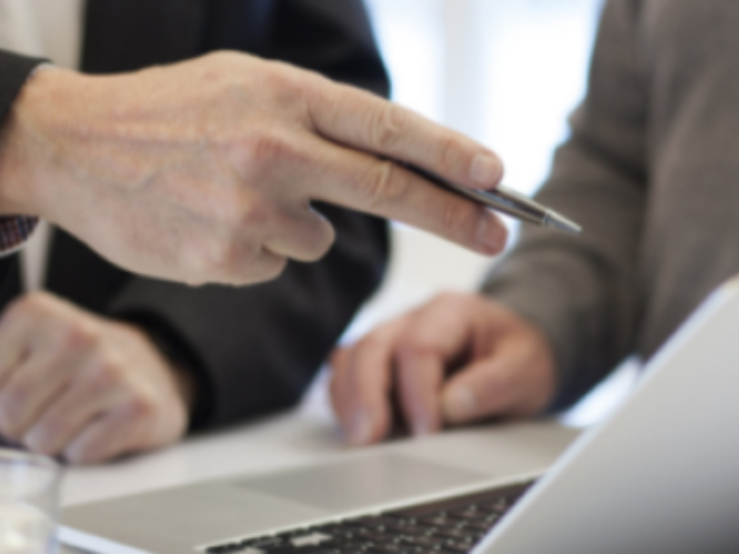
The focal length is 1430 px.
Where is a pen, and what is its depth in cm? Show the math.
Pixel: (505, 202)
Edge pixels: (399, 163), (581, 229)
Apparent size = √((581 − 399)² + (229 − 163)²) = 194 px
Physical size ≈ 6.7 cm
Distance from the camera = focal length × physical size / apparent size = 1430 × 6.7 / 194 = 49.4 cm
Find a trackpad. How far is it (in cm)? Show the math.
Pixel: (361, 482)
Edge pixels: (235, 484), (483, 475)
Apparent size = √((483 − 235)² + (484 − 475)²) = 248 px
Physical size ≈ 10.4 cm
Distance from the camera = focal length × physical size / apparent size = 1430 × 10.4 / 248 = 60.0 cm
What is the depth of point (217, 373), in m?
0.709
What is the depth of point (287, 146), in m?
0.495
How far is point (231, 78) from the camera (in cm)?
50.9
